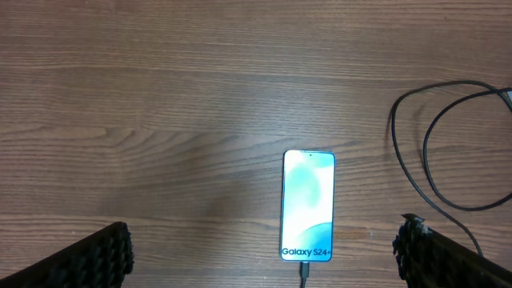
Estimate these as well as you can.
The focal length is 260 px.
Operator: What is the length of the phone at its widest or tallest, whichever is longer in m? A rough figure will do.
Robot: 0.16 metres
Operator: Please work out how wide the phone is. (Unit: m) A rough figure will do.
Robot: 0.07 metres
